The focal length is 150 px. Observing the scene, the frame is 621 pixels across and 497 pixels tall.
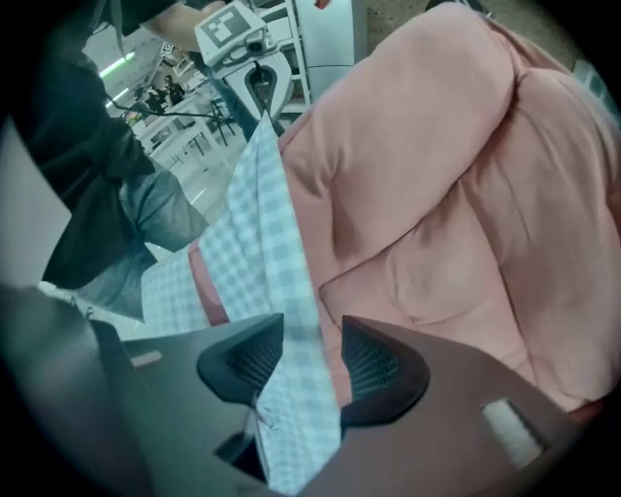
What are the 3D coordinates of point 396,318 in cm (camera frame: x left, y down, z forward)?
(-12.9, 11.9, 19.8)

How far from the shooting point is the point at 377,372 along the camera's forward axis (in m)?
0.06

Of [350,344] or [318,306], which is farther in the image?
[318,306]

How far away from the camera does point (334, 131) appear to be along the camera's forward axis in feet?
0.36

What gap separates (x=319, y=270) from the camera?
9.09 inches

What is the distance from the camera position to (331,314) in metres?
0.28

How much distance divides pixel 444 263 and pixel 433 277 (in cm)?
2.2

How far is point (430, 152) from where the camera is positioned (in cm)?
9.5

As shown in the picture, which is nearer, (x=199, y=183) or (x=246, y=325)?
(x=246, y=325)

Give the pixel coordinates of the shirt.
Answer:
(281,290)

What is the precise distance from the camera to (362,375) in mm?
73

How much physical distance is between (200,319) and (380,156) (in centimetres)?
29.7

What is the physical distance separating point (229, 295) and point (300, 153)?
0.20 m

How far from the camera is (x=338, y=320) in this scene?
0.27 metres

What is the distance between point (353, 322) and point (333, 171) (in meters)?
0.13

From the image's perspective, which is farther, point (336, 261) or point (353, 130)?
point (336, 261)

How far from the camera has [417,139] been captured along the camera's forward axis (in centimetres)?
9.1

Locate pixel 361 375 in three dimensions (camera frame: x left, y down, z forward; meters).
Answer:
(-0.030, 0.086, 0.074)
